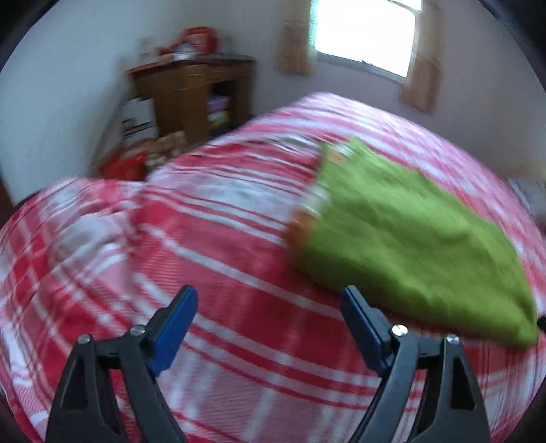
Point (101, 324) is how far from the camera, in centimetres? 9.5 centimetres
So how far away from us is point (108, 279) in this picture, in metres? 0.121 metres
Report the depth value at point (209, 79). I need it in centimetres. 125.6 centimetres
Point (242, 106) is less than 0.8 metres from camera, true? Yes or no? no
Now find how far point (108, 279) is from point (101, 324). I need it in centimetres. 3.8 centimetres
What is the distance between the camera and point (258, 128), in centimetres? 38.9 centimetres
